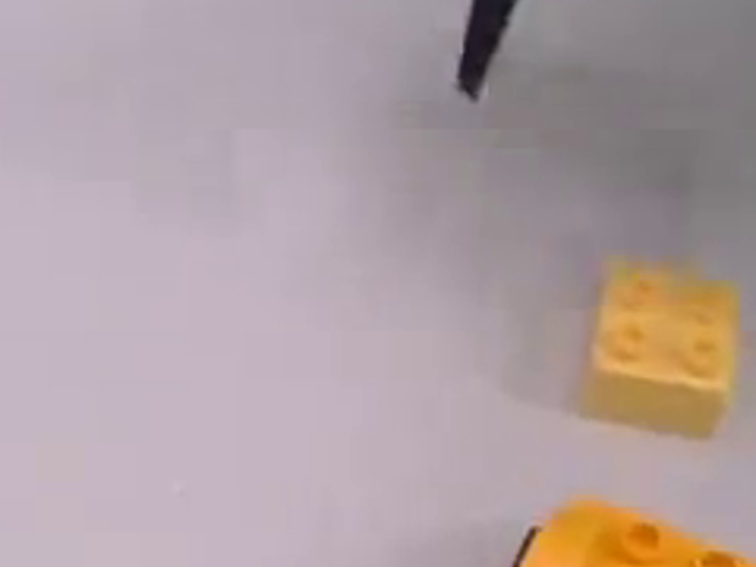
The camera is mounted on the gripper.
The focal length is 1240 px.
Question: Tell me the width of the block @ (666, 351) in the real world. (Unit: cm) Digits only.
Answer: 3.4

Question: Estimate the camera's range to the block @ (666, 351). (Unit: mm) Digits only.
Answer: 288

